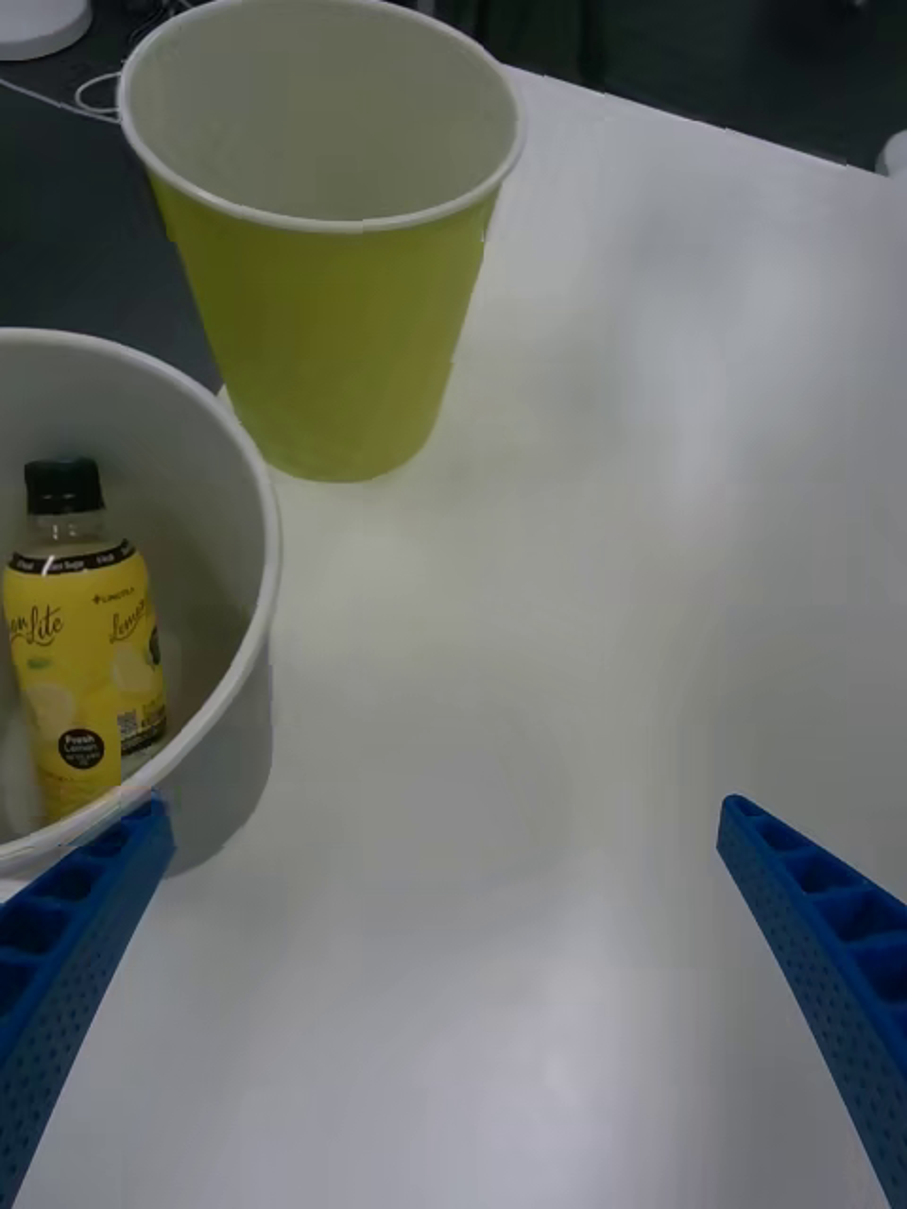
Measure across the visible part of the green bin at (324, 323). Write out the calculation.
Physical size ≈ 19.4 cm
Edges: (189, 282), (520, 149)
Size in the image = √((520 - 189)² + (282 - 149)²) = 357 px
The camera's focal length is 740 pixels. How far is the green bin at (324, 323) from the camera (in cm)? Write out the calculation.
Depth = focal length × physical size / size in the image = 740 × 19.4 / 357 = 40.2 cm
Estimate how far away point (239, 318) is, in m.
0.413
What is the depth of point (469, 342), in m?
0.632
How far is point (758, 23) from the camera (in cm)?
255.8
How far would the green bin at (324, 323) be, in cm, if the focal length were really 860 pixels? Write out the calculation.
Depth = focal length × physical size / size in the image = 860 × 19.4 / 357 = 46.7 cm
